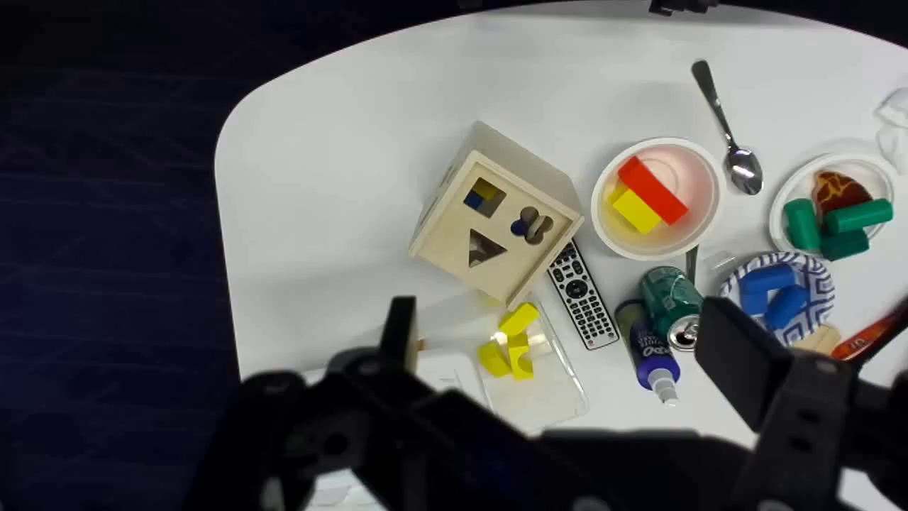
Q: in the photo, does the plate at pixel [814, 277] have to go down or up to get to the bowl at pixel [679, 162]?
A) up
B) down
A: A
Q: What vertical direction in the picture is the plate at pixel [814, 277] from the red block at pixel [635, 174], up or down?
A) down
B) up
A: A
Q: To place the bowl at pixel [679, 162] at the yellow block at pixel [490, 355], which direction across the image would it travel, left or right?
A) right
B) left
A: B
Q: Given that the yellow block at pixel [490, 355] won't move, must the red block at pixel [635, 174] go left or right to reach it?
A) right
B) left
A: B
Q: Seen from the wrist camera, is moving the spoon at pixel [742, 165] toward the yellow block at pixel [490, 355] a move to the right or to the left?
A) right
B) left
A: B
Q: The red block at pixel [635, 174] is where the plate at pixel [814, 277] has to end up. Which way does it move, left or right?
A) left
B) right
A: A
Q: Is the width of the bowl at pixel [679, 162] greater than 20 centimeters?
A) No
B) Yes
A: A
